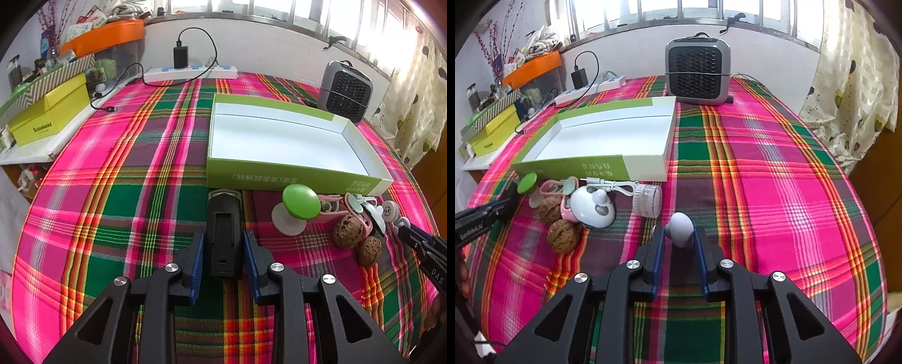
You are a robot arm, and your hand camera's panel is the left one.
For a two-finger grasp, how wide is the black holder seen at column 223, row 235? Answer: In reality, the black holder seen at column 223, row 235 is 2.4 cm wide.
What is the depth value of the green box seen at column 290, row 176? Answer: The green box seen at column 290, row 176 is at a depth of 14.0 cm.
